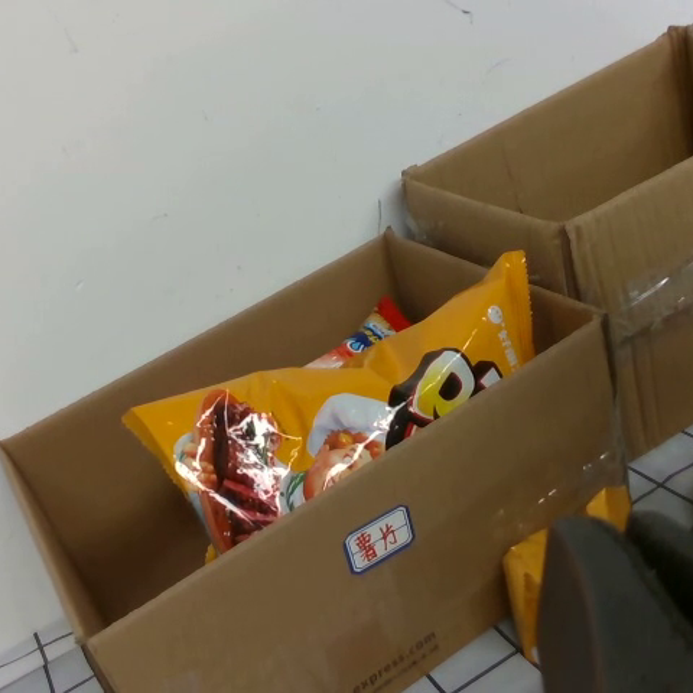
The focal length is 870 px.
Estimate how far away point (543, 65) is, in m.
0.663
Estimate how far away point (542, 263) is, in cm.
50.9
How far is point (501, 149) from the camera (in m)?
0.652
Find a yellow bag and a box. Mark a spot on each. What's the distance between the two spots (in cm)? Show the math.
Yellow bag: at (253, 446), depth ≈ 44.2 cm
Box: at (607, 181), depth ≈ 70.3 cm
Offset across the image ≈ 33.6 cm
Depth offset = 70.3 - 44.2 = 26.1 cm
Distance = √(offset across the image² + depth offset²) = √(33.6² + 26.1²) = 42.5 cm
